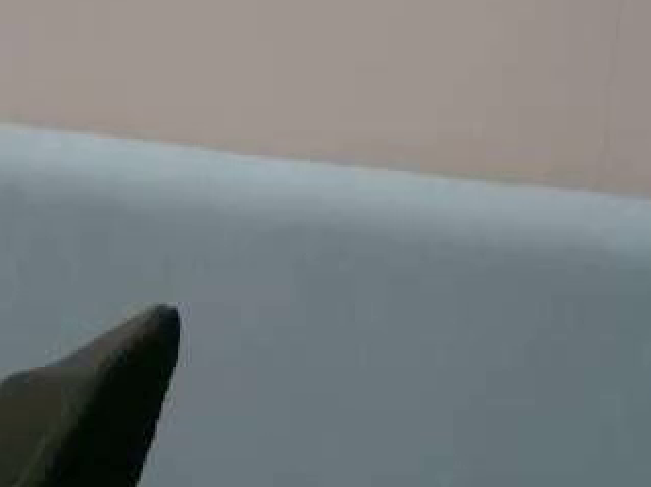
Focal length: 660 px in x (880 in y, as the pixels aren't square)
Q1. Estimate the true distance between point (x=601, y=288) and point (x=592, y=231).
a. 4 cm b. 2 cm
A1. a. 4 cm

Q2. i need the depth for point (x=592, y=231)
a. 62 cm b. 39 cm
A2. a. 62 cm

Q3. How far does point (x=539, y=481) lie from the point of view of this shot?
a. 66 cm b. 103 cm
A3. a. 66 cm

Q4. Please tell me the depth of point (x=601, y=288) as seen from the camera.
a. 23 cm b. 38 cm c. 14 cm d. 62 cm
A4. d. 62 cm

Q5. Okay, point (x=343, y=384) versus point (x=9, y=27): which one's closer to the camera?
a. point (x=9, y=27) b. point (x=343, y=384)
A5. b. point (x=343, y=384)

